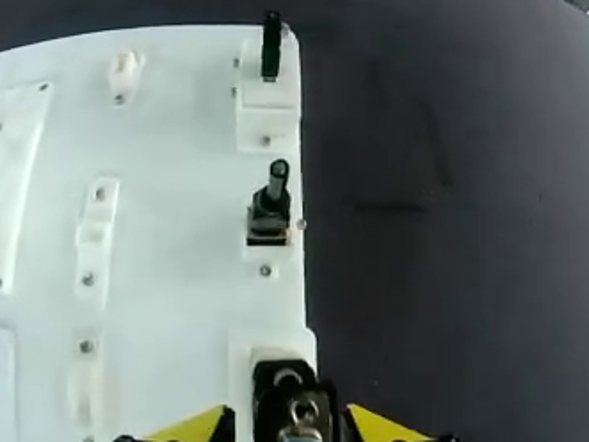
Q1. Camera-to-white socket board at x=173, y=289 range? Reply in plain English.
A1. Estimated at 153 millimeters.

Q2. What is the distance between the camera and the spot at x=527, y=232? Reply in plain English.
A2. Estimated at 201 millimeters.

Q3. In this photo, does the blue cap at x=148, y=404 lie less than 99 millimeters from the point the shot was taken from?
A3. I can't find the blue cap in this picture.

